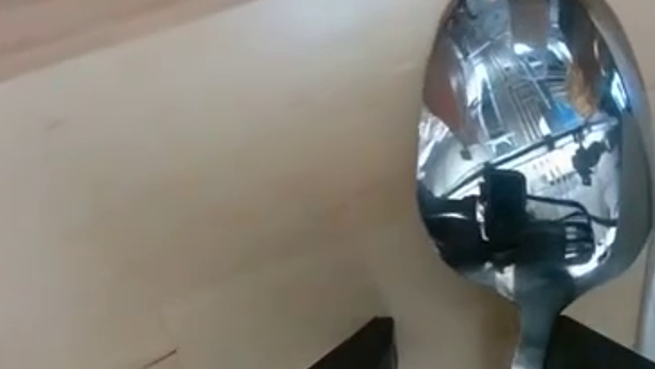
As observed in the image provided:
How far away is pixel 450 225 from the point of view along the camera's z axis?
0.096 meters

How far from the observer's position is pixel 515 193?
0.091 metres

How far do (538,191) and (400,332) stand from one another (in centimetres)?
4.0

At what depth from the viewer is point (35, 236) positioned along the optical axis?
11.5 centimetres

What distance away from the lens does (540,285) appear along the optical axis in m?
0.093

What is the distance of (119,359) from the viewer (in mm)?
116

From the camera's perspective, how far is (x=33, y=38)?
0.369 ft

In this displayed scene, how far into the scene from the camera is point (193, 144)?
0.367ft

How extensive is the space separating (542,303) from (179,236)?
68 mm

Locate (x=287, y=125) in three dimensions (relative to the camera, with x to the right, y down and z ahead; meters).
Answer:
(-0.007, -0.011, 0.111)

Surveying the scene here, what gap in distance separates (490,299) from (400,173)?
0.031m

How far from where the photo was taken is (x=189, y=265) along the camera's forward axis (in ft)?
0.373

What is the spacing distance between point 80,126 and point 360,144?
0.166ft

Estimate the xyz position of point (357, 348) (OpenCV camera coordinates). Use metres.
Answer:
(0.005, 0.025, 0.088)

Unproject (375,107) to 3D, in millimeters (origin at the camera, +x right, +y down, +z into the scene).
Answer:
(9, -14, 110)

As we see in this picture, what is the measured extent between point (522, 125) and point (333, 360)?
47 millimetres

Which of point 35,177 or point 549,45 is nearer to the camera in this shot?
point 549,45

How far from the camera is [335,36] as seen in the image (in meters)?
0.109

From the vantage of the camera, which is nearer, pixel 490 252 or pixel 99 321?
pixel 490 252

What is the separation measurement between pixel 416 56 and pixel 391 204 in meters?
0.028
